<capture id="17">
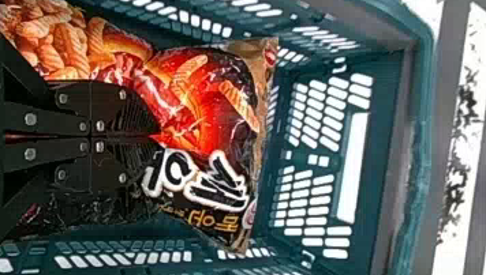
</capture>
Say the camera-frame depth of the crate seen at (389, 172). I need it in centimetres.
21.2

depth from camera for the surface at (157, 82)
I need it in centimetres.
21.1

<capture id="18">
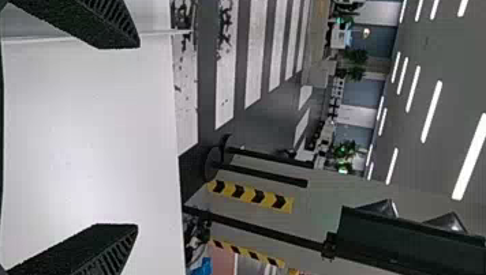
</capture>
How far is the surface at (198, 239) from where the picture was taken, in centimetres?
265.9

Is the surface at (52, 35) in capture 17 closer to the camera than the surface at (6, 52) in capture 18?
yes

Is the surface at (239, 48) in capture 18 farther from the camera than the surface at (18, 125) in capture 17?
yes

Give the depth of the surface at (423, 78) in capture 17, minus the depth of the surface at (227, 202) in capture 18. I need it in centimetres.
-255.8

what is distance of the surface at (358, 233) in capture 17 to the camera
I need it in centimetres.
22.8

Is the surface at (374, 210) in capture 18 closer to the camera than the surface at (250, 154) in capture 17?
no

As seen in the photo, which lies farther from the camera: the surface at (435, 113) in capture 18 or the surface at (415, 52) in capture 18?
surface at (415, 52) in capture 18

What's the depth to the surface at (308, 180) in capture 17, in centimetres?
29.2

